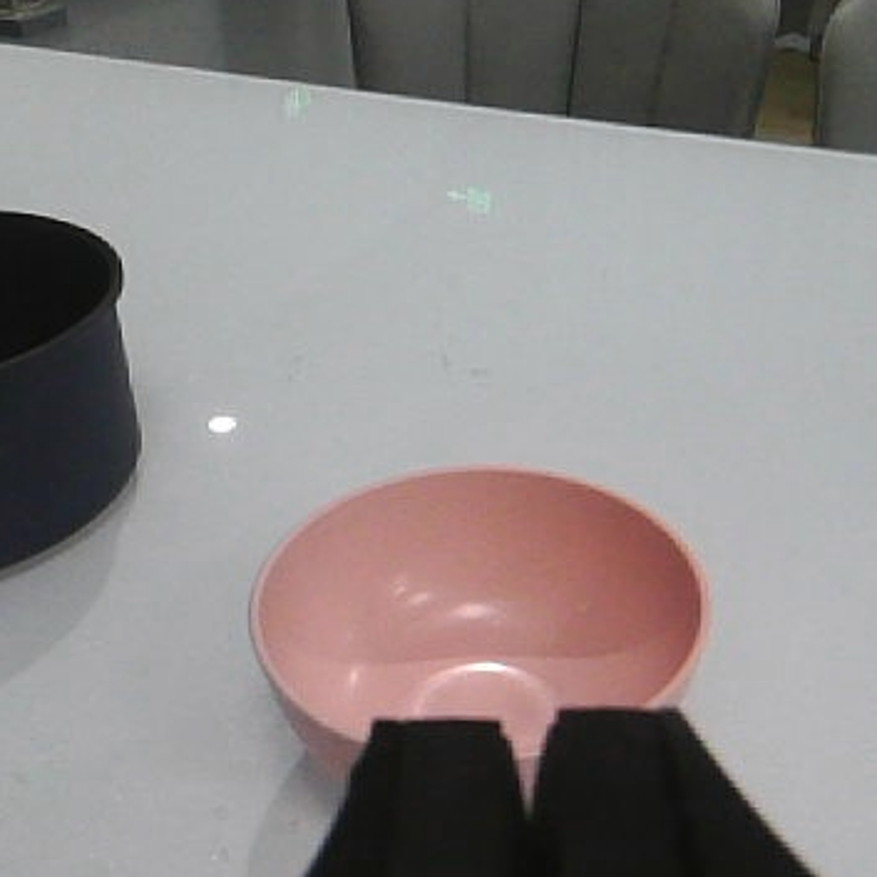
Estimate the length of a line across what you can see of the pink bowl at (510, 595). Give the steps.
True span ≈ 13.3 cm
Edge pixels: (251, 625), (706, 612)
Span in the image = √((706 − 251)² + (625 − 612)²) = 455 px
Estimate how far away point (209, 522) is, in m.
0.489
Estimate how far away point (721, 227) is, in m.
0.755
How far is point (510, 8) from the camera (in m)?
1.379
